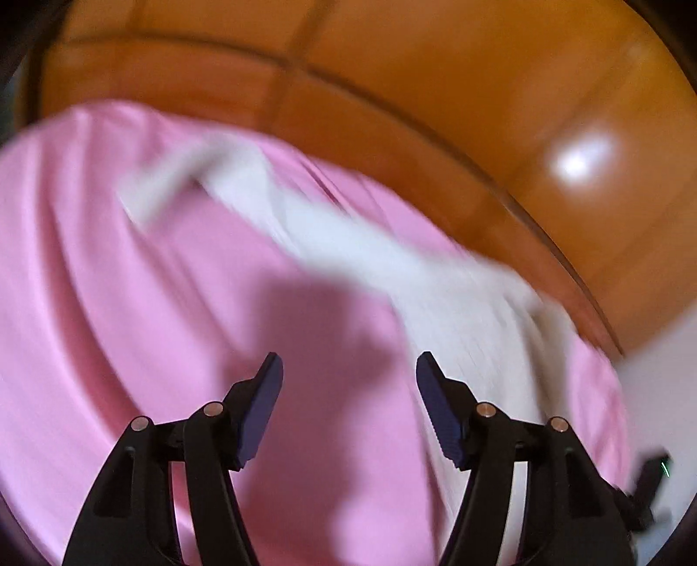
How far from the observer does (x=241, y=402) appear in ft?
0.258

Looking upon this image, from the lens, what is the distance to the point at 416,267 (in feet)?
0.919

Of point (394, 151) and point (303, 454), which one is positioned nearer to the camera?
point (303, 454)

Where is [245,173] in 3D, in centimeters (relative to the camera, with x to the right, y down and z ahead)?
(-10.9, -12.9, 25.8)

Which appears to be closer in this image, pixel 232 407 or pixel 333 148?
pixel 232 407

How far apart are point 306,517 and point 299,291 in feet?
0.574

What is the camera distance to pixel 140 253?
0.162m

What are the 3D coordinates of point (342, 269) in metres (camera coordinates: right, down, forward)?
(-0.003, -0.021, 0.256)

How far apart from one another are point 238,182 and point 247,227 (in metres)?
0.064

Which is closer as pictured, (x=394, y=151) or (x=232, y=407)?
(x=232, y=407)

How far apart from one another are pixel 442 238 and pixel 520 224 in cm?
15.4

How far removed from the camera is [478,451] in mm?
61

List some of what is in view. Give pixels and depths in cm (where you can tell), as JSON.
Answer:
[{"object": "pink sheet", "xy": [109, 305]}, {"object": "white knitted garment", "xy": [349, 244], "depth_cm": 26.3}]

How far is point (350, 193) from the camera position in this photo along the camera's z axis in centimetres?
32.2

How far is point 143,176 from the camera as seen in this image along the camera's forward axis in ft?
0.625

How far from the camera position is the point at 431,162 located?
1.110ft

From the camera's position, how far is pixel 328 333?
215 mm

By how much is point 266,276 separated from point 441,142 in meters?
0.294
